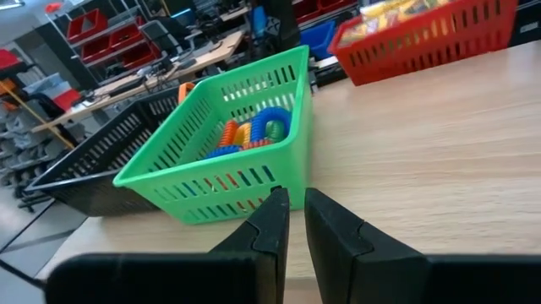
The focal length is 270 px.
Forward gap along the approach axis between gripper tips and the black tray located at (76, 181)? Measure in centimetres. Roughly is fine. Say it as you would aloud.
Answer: nine centimetres
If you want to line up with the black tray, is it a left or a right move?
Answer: left
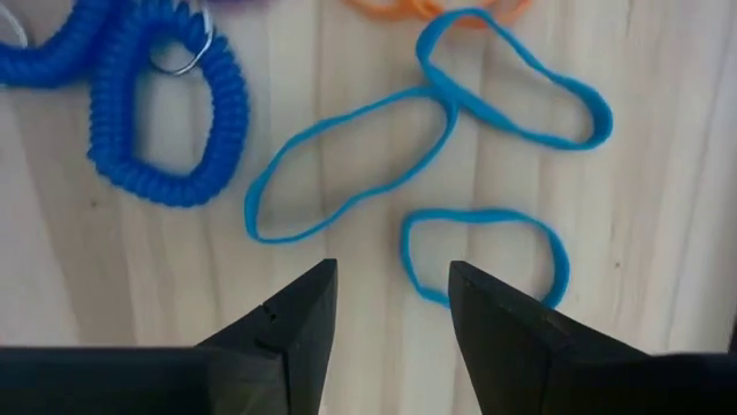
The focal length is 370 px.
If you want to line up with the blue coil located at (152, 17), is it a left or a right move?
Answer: left
